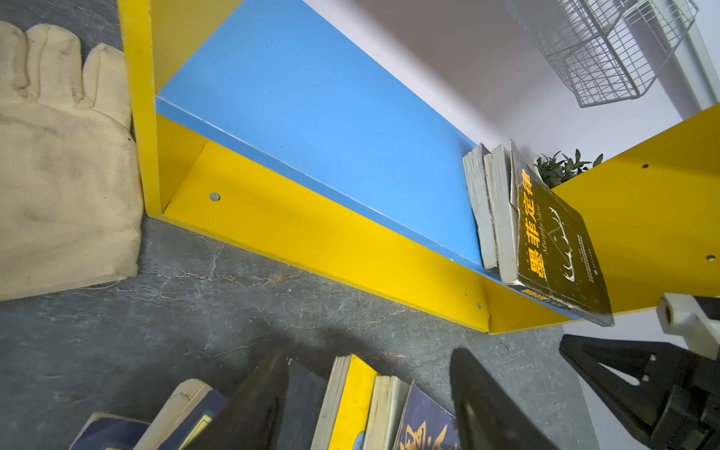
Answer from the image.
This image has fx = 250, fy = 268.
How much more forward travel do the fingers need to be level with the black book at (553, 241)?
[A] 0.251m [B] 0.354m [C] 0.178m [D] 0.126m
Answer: C
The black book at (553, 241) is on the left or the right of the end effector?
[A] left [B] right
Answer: B
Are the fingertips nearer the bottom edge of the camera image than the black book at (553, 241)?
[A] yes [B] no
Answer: A
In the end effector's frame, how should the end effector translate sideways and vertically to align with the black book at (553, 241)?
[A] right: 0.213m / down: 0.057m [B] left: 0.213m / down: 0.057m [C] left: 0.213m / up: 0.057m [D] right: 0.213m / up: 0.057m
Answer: A
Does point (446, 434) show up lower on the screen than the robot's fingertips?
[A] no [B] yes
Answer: B
